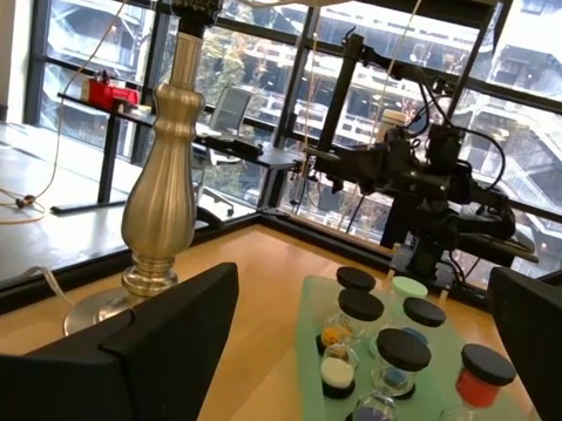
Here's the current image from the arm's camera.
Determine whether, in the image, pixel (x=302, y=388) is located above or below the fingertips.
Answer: Below
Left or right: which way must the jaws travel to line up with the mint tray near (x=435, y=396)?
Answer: Right
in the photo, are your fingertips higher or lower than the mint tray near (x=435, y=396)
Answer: Higher
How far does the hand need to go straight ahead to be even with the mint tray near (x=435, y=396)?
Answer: 23.4 cm
